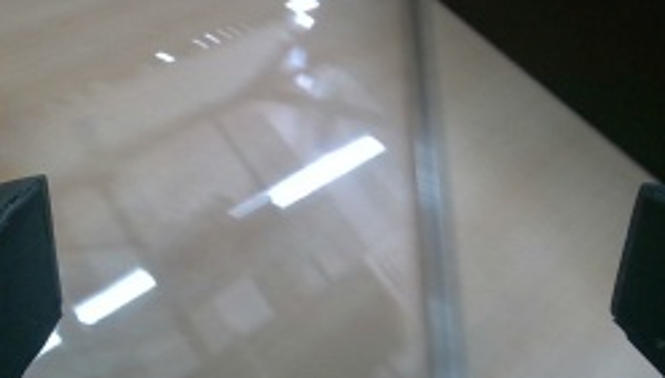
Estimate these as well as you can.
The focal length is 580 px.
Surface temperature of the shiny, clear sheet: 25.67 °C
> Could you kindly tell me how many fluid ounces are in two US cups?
16 US fluid ounces
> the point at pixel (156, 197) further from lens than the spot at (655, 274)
Yes
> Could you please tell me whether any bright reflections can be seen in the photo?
Yes, there are.
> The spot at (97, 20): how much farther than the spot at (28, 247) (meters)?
0.106 m
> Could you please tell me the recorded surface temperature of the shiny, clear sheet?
25.67 °C
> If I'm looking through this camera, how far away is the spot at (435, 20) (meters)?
0.195 m
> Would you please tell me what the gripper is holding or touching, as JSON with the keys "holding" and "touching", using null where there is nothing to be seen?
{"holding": null, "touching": null}
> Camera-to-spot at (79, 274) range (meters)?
0.135 m
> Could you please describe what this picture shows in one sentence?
Two dark gripper fingers frame a shiny, clear surface that reflects bright lights, with a greyish strip or edge running along it and a plain beige area and a dark area to the right.
